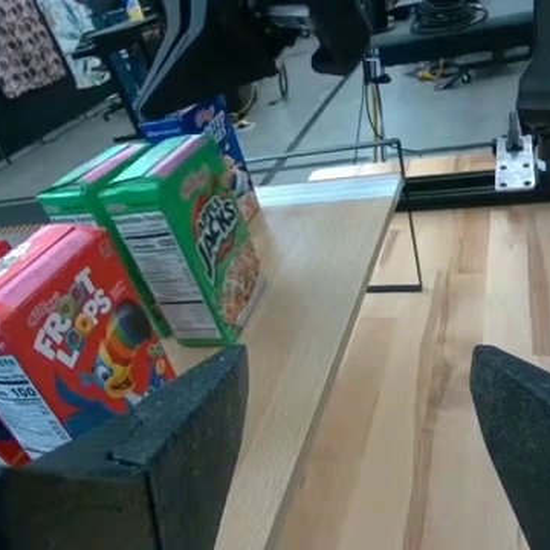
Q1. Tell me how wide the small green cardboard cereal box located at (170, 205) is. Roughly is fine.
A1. 75 millimeters

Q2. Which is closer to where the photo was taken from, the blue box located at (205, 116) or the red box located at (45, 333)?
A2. the red box

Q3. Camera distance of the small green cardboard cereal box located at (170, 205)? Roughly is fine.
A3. 284 millimeters

